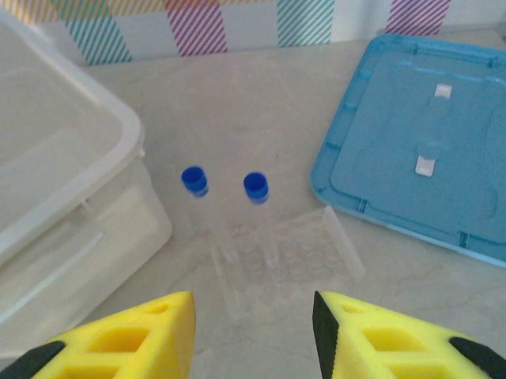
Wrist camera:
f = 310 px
- the blue cap located at (194, 179) major axis length: 21 mm
- the blue cap located at (194, 179) measured width: 14 mm
- nearest to cam (the large translucent plastic box|the blue lid located at (412, 158)): the large translucent plastic box
- the blue cap located at (194, 179) range from camera: 200 mm
